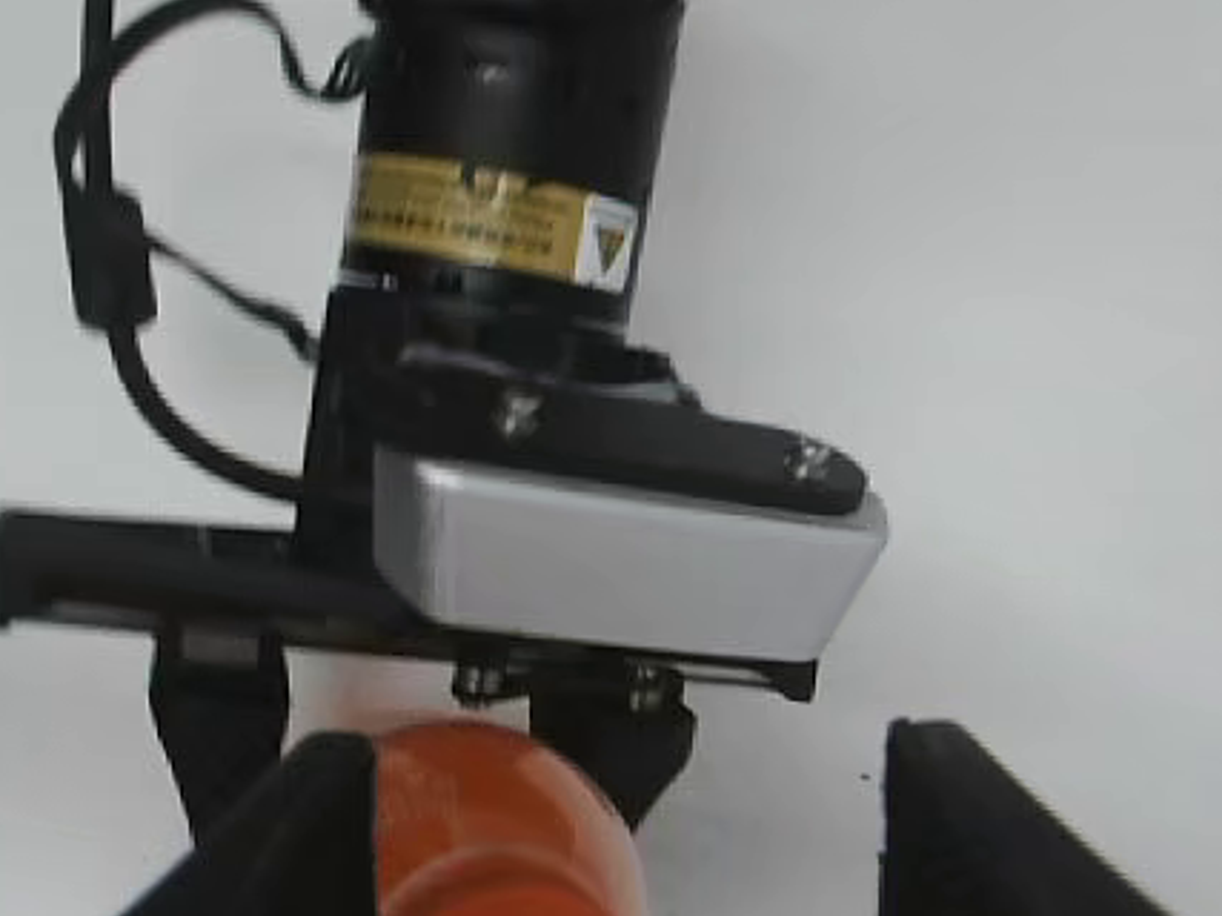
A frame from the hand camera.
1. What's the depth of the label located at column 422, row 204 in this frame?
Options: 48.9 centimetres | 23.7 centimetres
23.7 centimetres
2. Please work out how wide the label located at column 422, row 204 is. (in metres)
0.016 metres
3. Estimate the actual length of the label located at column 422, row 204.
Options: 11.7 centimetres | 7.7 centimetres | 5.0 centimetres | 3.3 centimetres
5.0 centimetres
